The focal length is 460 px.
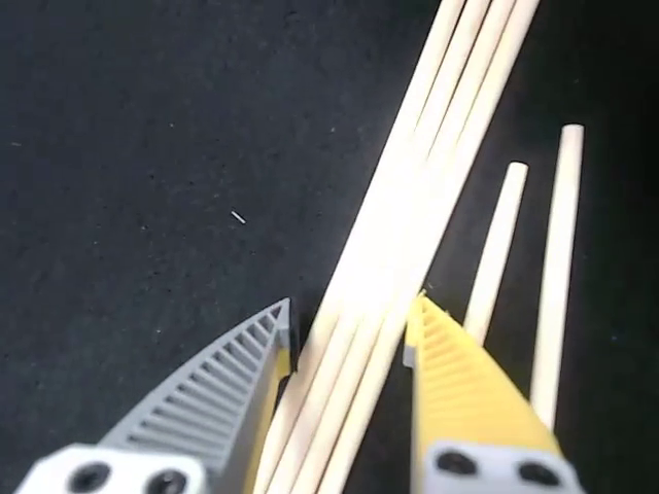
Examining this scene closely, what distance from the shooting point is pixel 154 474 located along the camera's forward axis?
0.239ft

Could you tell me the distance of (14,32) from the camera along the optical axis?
0.170 meters

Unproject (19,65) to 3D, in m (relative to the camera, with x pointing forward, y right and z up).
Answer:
(0.170, -0.113, 0.066)

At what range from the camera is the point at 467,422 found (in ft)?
0.289

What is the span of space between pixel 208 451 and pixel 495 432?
52 mm

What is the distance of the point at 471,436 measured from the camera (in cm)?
8.5

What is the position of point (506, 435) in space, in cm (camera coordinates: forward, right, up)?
(8.5, 3.2, -3.4)

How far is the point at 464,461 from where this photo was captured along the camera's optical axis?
0.078 meters

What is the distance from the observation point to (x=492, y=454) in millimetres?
78

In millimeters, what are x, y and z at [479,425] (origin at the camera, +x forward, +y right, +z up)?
(88, 28, -34)

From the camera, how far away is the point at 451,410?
92mm

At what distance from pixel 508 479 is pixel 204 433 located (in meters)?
0.053

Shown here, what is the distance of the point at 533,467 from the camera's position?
0.076m

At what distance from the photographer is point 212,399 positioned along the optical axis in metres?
0.095
